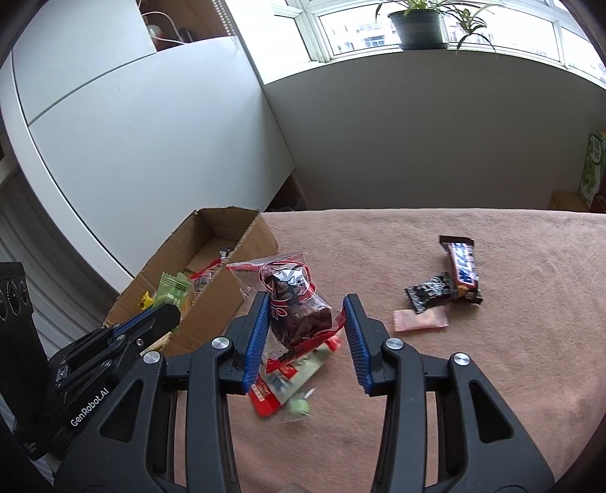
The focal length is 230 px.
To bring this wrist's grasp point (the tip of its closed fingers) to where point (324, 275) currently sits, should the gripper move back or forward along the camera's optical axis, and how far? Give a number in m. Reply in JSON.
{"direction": "forward", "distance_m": 0.122}

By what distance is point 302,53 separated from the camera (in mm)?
947

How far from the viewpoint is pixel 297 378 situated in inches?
6.45

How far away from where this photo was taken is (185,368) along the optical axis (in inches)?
2.41

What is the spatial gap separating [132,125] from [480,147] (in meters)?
0.832

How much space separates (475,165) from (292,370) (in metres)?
0.712

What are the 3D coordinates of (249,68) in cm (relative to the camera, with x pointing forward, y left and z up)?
(54.5, 16.1, 50.7)

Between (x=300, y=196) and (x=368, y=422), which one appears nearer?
(x=368, y=422)

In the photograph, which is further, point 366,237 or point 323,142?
point 323,142

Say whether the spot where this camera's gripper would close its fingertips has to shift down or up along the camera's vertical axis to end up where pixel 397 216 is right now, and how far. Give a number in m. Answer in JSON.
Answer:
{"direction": "up", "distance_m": 0.064}

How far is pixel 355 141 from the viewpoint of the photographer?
64.2 centimetres

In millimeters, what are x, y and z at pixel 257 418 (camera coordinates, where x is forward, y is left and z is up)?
(155, 40, -155)

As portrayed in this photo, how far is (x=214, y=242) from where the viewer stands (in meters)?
0.372

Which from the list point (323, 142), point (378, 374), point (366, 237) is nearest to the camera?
point (378, 374)

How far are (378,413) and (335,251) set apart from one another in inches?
7.15

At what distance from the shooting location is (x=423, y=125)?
52.5 cm

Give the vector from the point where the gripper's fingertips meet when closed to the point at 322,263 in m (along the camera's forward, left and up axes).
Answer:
(0.135, -0.020, 0.009)

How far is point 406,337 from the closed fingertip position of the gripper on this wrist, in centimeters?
10.6

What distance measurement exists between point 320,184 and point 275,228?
50.4 centimetres

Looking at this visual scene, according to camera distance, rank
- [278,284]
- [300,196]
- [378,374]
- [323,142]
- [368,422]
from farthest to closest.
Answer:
[300,196], [323,142], [368,422], [278,284], [378,374]

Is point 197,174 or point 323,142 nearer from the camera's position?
point 197,174

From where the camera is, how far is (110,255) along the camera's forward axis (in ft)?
0.916

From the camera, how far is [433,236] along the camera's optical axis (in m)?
0.233

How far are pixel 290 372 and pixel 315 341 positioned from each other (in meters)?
0.092

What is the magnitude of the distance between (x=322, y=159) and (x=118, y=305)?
68.1cm

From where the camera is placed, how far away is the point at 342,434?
0.128 metres

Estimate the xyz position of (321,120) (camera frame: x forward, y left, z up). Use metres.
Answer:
(0.629, -0.053, 0.353)
